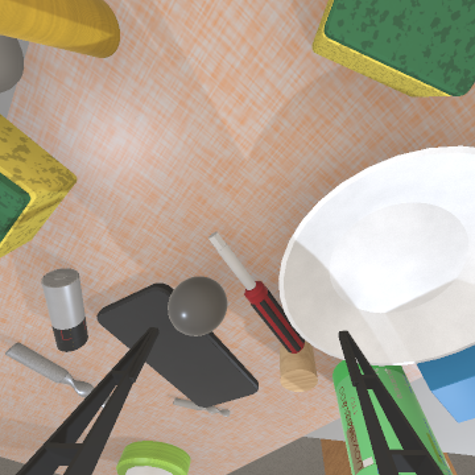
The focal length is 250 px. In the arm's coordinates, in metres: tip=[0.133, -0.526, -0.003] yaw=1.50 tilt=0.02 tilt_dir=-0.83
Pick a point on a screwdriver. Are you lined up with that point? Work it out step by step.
Screwdriver: at (261, 300)
Where the gripper would land: (252, 294)
Gap right in the image ≈ 0.006 m
Gap up in the image ≈ -0.005 m
Image right, in the arm's axes = (cos(yaw), sin(yaw)) = (cos(1.50), sin(1.50)) = (0.071, 0.997)
Image up, in the arm's axes = (-sin(yaw), cos(yaw)) = (-0.997, 0.071)
Move = gap right × image right + gap up × image up = 0.006 × (0.071, 0.997) + (-0.005) × (-0.997, 0.071) = (0.005, 0.006) m
New position = tip + move = (0.133, -0.526) + (0.005, 0.006) = (0.138, -0.520) m
Length of the move = √(0.005² + 0.006²) = 0.008 m
Lined up (within 0.02 m)? 0.008 < 0.02, so yes
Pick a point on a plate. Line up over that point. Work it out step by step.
Plate: at (422, 255)
Where the gripper would land: (252, 294)
Gap right in the image ≈ 0.114 m
Gap up in the image ≈ 0.028 m
Image right, in the arm's axes = (cos(yaw), sin(yaw)) = (cos(1.50), sin(1.50)) = (0.071, 0.997)
Image up, in the arm's axes = (-sin(yaw), cos(yaw)) = (-0.997, 0.071)
Move = gap right × image right + gap up × image up = 0.114 × (0.071, 0.997) + 0.028 × (-0.997, 0.071) = (-0.020, 0.116) m
New position = tip + move = (0.133, -0.526) + (-0.020, 0.116) = (0.113, -0.410) m
Length of the move = √((-0.020)² + 0.116²) = 0.118 m
Lined up before moving (within 0.02 m)? 0.118 ≥ 0.02, so no
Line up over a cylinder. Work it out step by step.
Cylinder: at (298, 370)
Where the gripper would land: (252, 294)
Gap right in the image ≈ 0.035 m
Gap up in the image ≈ -0.066 m
Image right, in the arm's axes = (cos(yaw), sin(yaw)) = (cos(1.50), sin(1.50)) = (0.071, 0.997)
Image up, in the arm's axes = (-sin(yaw), cos(yaw)) = (-0.997, 0.071)
Move = gap right × image right + gap up × image up = 0.035 × (0.071, 0.997) + (-0.066) × (-0.997, 0.071) = (0.068, 0.030) m
New position = tip + move = (0.133, -0.526) + (0.068, 0.030) = (0.201, -0.496) m
Length of the move = √(0.068² + 0.030²) = 0.074 m
Lined up before moving (within 0.02 m)? 0.074 ≥ 0.02, so no
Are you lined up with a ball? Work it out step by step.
Ball: at (197, 306)
Where the gripper would land: (252, 294)
Gap right in the image ≈ -0.032 m
Gap up in the image ≈ 0.006 m, ignoring height (the point only appears below the landing spot because of the viewpoint)
Image right, in the arm's axes = (cos(yaw), sin(yaw)) = (cos(1.50), sin(1.50)) = (0.071, 0.997)
Image up, in the arm's axes = (-sin(yaw), cos(yaw)) = (-0.997, 0.071)
Move = gap right × image right + gap up × image up = -0.032 × (0.071, 0.997) + 0.006 × (-0.997, 0.071) = (-0.008, -0.031) m
New position = tip + move = (0.133, -0.526) + (-0.008, -0.031) = (0.125, -0.557) m
Length of the move = √((-0.008)² + (-0.031)²) = 0.032 m
Lined up (within 0.02 m)? 0.032 ≥ 0.02, so no
